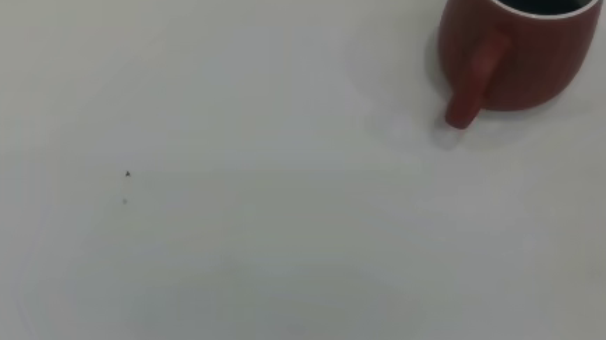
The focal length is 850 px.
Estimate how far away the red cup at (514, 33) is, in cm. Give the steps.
Real span ≈ 9.5 cm
Opposite edges: (439, 33), (594, 33)
Span in the image = 594 − 439 = 155 px
Distance = focal length × real span / span in the image = 850 × 9.5 / 155 = 52.1 cm
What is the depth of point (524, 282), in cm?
51.1
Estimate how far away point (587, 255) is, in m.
0.52
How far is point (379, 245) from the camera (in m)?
0.52
